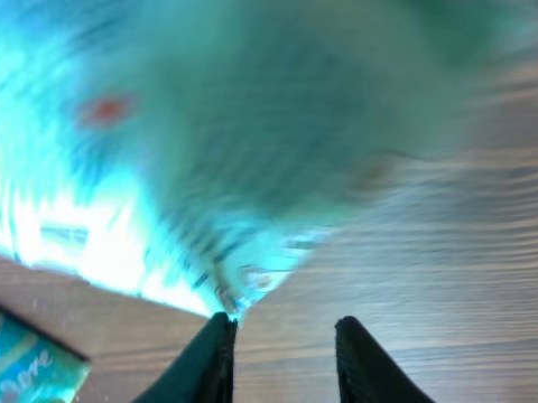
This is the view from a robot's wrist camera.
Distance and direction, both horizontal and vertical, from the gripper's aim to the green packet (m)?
Left: 0.129 m, down: 0.063 m.

